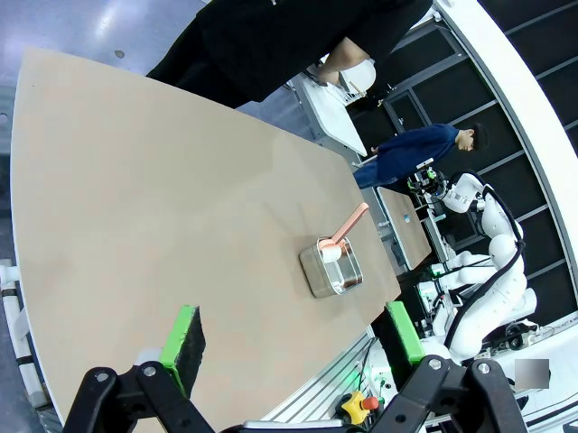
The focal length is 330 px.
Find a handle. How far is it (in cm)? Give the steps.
Pixel: (364, 207)
Edge pixels: (333, 242), (366, 204)
Apparent size = sqrt((366 - 333)^2 + (242 - 204)^2) = 50 px
Real size ≈ 10.8 cm
Distance from the camera = focal length * real size / apparent size = 330 * 10.8 / 50 = 71.3 cm
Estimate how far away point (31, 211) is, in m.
0.273
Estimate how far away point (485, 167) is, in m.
3.769
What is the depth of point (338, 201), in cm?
102.6
